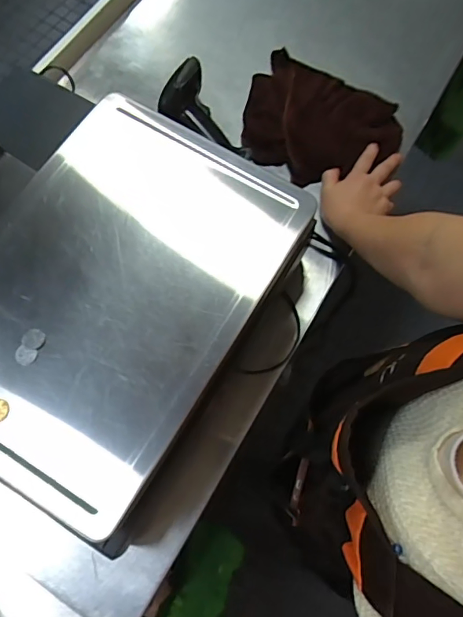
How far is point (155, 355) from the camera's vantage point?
1.325 ft

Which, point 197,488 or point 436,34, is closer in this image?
point 197,488

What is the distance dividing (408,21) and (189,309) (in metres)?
0.661

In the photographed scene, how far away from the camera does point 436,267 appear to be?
376 millimetres

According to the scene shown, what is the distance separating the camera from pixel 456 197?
1.592 metres

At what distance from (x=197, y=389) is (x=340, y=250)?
30.2 cm

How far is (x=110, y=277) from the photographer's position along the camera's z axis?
1.403 ft

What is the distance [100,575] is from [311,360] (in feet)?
2.730

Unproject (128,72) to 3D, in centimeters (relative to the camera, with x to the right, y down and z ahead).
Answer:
(-15.6, -35.8, 69.9)

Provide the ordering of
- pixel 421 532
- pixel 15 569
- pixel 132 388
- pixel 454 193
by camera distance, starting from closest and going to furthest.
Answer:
pixel 421 532 < pixel 132 388 < pixel 15 569 < pixel 454 193

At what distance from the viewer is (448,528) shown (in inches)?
9.42

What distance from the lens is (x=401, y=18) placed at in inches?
29.78

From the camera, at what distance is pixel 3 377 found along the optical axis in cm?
39.8

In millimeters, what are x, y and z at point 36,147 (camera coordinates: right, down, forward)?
(-264, -217, 620)

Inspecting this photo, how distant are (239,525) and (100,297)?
109.2 cm

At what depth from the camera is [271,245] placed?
0.701m

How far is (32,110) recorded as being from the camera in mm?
589

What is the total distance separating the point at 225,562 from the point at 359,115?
806 mm

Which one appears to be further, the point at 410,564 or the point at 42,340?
the point at 42,340

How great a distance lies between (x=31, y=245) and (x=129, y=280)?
0.101 metres

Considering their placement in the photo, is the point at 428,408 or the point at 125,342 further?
the point at 125,342

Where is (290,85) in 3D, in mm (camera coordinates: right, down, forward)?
(86, -325, 677)

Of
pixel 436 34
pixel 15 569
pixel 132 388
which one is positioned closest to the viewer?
pixel 132 388
